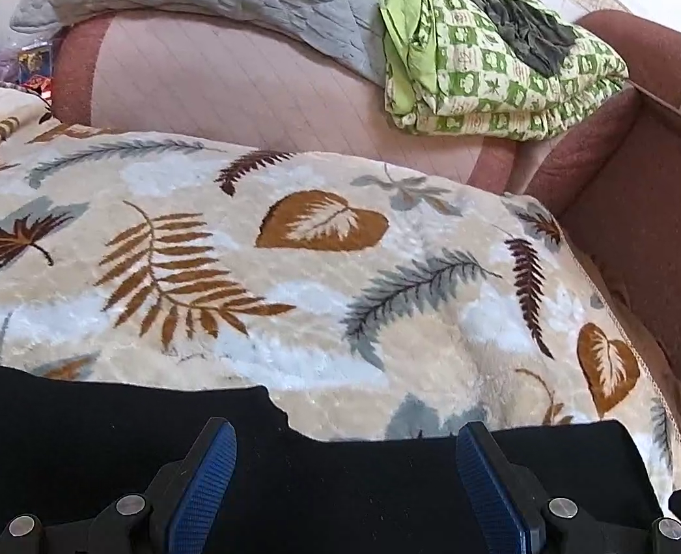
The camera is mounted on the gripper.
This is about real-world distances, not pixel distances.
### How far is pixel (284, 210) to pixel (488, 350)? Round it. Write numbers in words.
twenty-four centimetres

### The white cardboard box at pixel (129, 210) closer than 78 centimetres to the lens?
not in view

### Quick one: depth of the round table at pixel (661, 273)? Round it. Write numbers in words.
not found

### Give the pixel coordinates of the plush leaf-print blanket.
(233, 270)

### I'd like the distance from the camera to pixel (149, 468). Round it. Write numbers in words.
sixteen centimetres

